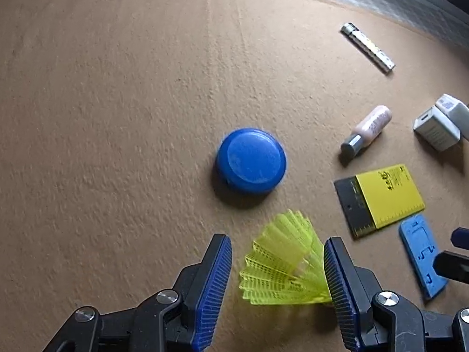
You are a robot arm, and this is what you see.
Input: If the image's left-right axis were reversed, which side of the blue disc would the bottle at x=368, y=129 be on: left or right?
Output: left
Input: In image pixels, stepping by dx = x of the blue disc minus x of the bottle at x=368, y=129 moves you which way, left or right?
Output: left
